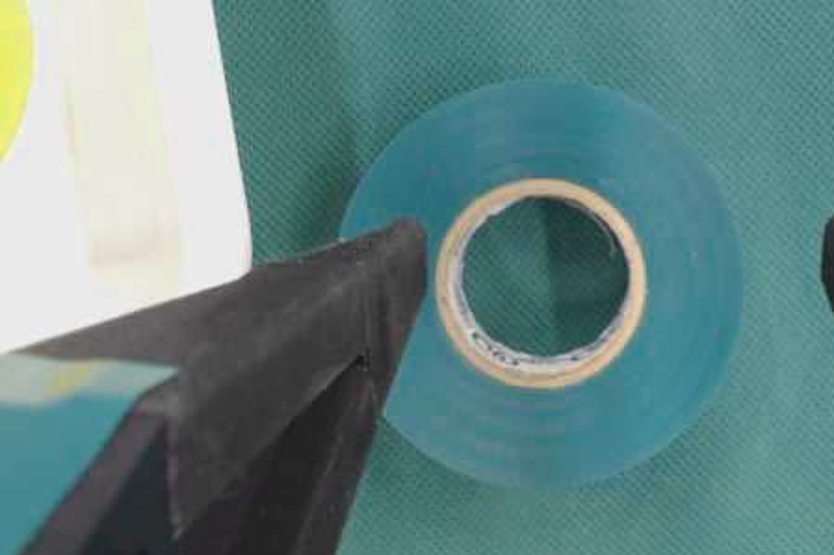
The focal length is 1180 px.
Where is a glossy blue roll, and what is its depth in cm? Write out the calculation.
Position in the image: (509, 435)
Opposite edges: (501, 84), (597, 477)
Span in pixels = sqrt((597 - 501)**2 + (477 - 84)**2) = 405 px
Real span ~ 7.1 cm
Depth = focal length * real span / span in pixels = 1180 * 7.1 / 405 = 20.7 cm
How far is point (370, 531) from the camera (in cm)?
22.5
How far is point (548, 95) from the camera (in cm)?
20.7
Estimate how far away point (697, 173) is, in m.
0.21
